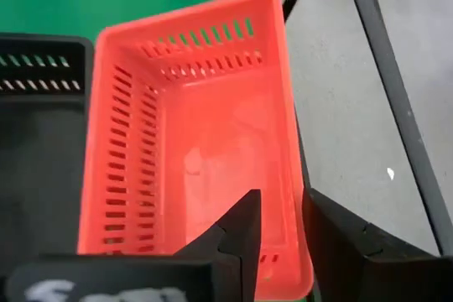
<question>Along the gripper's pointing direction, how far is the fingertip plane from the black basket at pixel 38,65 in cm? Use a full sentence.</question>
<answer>Only counting the approach direction, the black basket at pixel 38,65 is forward of the fingertip plane by 9.4 cm.</answer>
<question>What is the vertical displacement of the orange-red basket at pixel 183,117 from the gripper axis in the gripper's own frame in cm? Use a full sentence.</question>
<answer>Viewed through the wrist-mounted camera, the orange-red basket at pixel 183,117 is displaced vertically from the gripper's boresight by 0.9 cm up.</answer>
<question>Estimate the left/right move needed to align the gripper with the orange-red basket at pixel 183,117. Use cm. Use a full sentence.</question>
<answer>The lateral move that lines the hand up with the orange-red basket at pixel 183,117 is 6.5 cm left.</answer>
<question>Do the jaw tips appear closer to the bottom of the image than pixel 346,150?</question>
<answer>Yes.</answer>
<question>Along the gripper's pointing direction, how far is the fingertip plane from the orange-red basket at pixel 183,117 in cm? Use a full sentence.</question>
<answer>The forward distance from the fingertips along the tool axis to the orange-red basket at pixel 183,117 is 10.9 cm.</answer>
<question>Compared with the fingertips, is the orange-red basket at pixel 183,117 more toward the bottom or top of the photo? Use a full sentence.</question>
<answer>The orange-red basket at pixel 183,117 is nearer the top of the photo than the fingertips.</answer>
